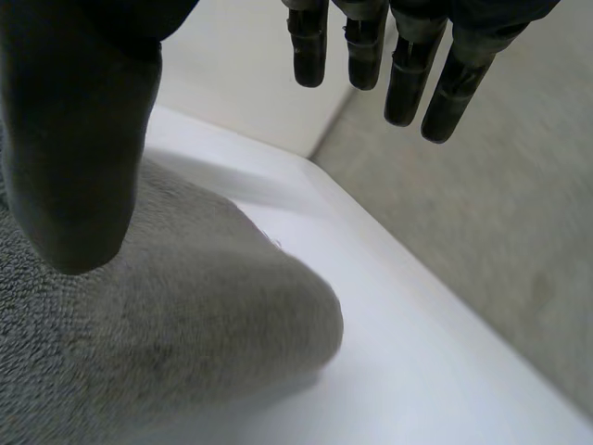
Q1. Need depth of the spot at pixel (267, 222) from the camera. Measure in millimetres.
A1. 468 millimetres

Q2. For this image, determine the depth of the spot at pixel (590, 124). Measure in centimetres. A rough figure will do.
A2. 56 centimetres

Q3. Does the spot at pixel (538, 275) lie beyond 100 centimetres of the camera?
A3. no

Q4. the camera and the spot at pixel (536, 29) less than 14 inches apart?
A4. no

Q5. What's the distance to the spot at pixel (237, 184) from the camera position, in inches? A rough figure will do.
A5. 20 inches

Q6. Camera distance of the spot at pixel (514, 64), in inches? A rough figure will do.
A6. 26 inches

